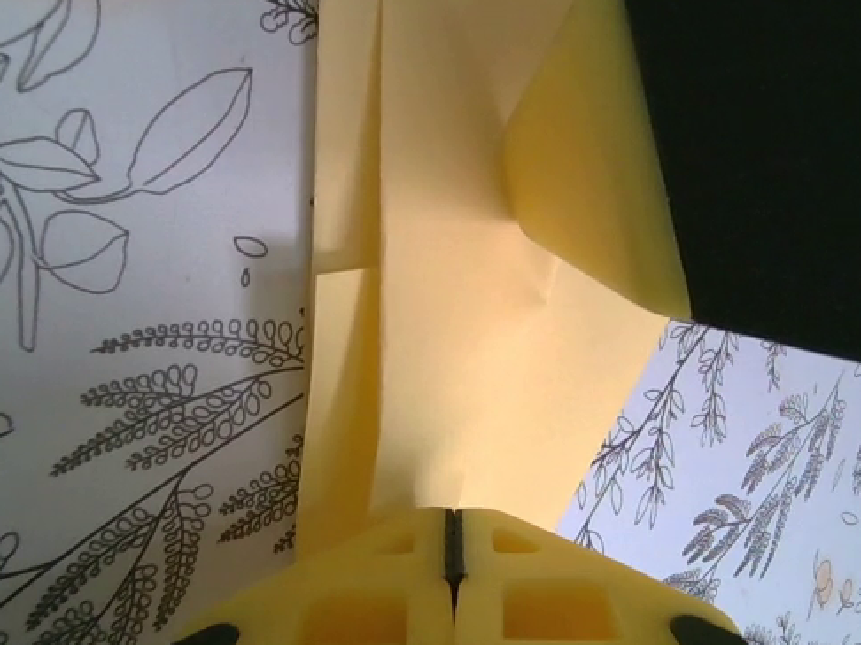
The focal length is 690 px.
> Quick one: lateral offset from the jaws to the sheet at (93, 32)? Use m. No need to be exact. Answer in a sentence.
Lining my fingers up with the sheet at (93, 32) takes a sideways move of 0.04 metres left.
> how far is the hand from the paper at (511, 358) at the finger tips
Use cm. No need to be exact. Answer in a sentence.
The separation between the fingertips and the paper at (511, 358) measures 3 centimetres.
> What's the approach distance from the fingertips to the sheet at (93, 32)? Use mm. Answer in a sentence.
Moving straight along its axis, the tool tip reaches the level of the sheet at (93, 32) after 10 millimetres.
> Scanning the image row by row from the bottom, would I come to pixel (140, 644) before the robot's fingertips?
Yes.
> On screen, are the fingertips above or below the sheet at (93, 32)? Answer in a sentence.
The fingertips appear below the sheet at (93, 32) in the shot.
